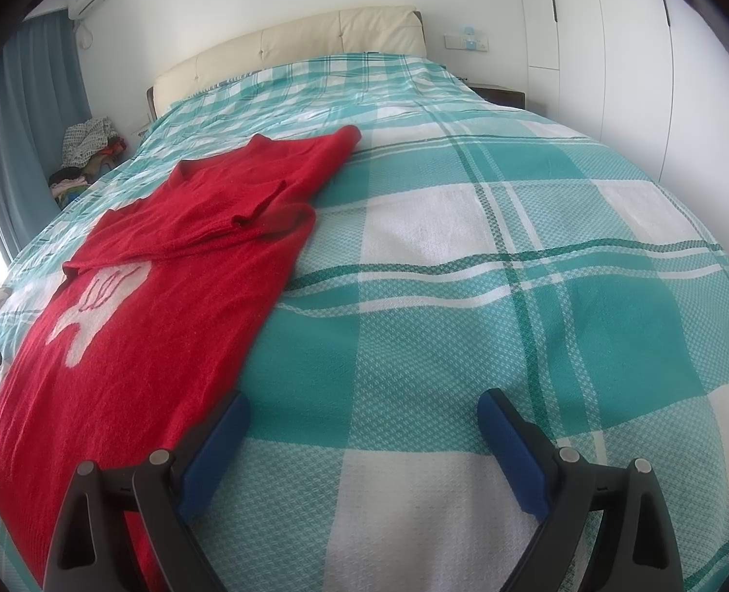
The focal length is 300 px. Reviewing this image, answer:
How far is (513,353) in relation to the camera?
0.107 m

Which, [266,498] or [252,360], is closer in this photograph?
[266,498]

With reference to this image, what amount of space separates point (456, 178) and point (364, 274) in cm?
11.0

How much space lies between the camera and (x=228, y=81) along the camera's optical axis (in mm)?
1131

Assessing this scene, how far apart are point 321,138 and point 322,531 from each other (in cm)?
34.0

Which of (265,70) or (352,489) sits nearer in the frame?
(352,489)

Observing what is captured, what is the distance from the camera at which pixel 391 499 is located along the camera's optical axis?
0.073 meters

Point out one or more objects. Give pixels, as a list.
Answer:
- cream headboard (290, 43)

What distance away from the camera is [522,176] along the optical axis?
18.3 centimetres

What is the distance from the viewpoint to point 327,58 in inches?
42.02

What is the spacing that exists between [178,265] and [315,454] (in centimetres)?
16.8

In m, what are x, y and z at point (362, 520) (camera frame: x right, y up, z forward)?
(0.000, -0.065, 0.069)

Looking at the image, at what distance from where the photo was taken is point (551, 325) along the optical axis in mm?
110

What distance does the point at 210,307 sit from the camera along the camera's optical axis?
141 mm

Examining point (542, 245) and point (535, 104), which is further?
point (535, 104)

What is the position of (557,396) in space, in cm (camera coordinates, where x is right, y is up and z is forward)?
(7.3, -3.7, 9.1)

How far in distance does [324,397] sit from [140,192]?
0.532 meters

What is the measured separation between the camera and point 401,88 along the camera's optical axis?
774 millimetres
